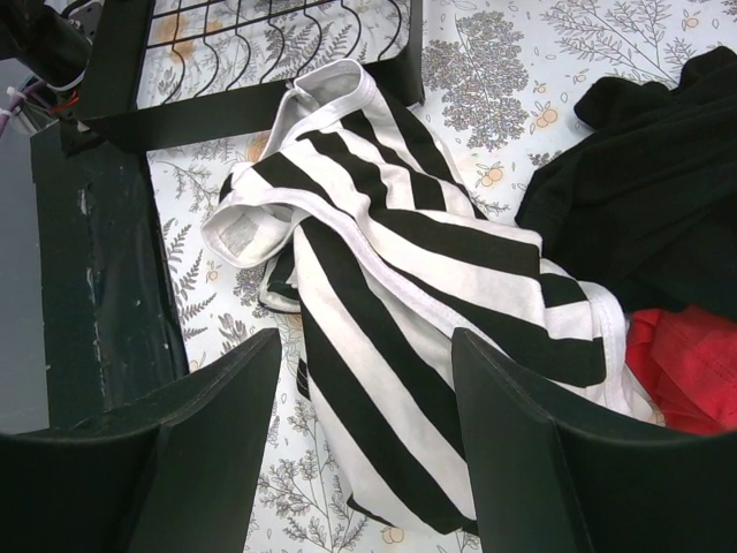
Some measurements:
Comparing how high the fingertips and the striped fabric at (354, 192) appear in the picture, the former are lower.
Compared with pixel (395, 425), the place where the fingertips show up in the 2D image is higher.
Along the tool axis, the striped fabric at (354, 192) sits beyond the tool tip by 0.126 m.
